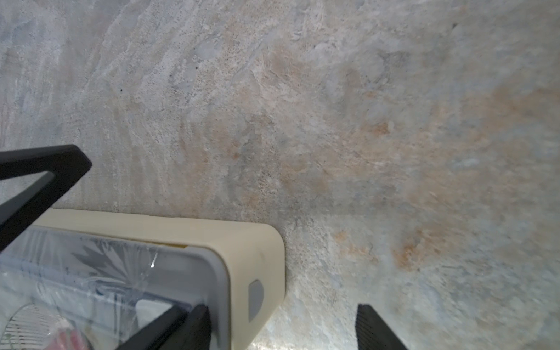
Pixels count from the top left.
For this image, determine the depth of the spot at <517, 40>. 107 mm, roughly.
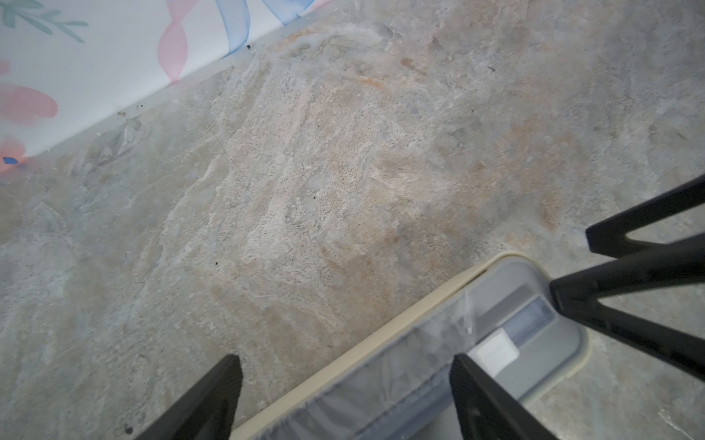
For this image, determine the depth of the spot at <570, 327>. 107 mm, roughly.
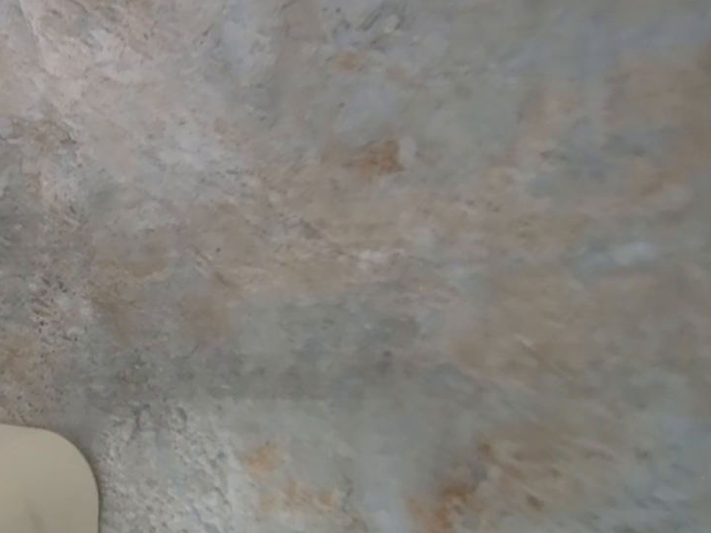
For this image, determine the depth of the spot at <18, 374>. 141 mm, roughly.
